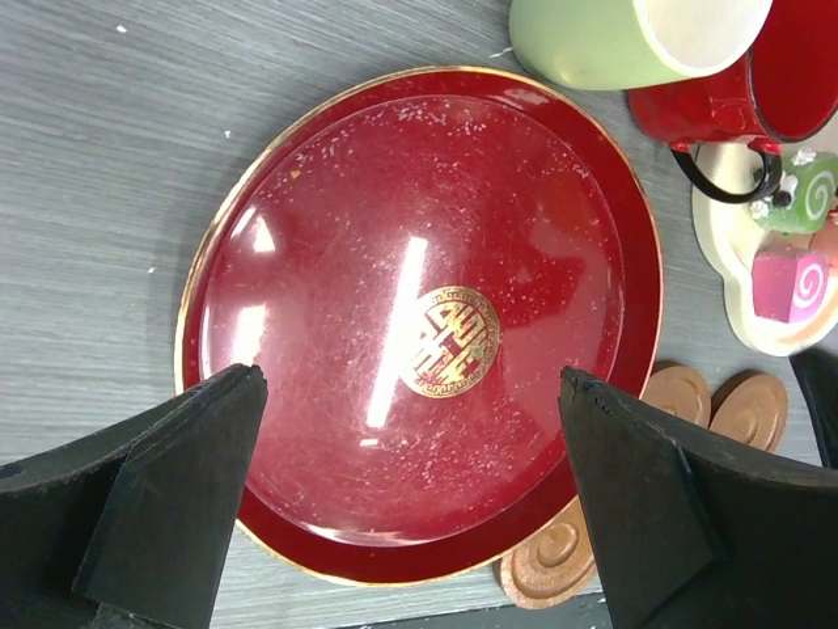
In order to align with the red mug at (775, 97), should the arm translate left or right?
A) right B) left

A)

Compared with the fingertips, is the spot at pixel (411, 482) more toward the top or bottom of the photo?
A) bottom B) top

A)

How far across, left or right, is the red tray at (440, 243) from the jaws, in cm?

right by 1.6 cm

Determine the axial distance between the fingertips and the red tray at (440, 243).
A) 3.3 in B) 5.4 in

B)

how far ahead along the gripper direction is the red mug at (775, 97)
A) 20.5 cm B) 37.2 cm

A)

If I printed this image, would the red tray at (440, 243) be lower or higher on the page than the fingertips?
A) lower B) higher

B)

